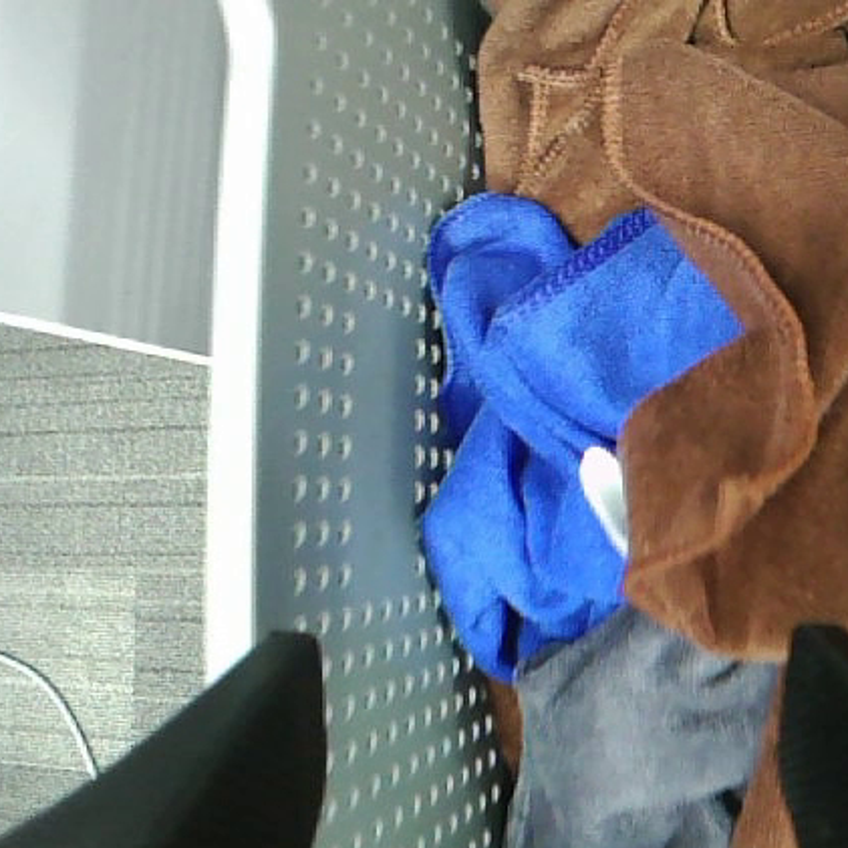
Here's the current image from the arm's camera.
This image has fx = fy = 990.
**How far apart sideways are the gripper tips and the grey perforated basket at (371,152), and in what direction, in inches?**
Around 1.7 inches left.

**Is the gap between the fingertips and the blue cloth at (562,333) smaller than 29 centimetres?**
yes

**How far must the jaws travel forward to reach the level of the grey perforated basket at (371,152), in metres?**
About 0.162 metres.

